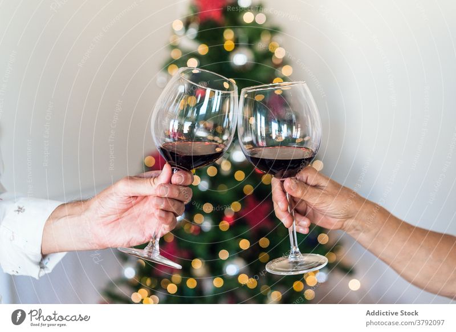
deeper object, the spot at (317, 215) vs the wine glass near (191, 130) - the spot at (317, 215)
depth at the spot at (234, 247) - 102 centimeters
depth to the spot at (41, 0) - 90 centimeters
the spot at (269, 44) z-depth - 98 centimeters
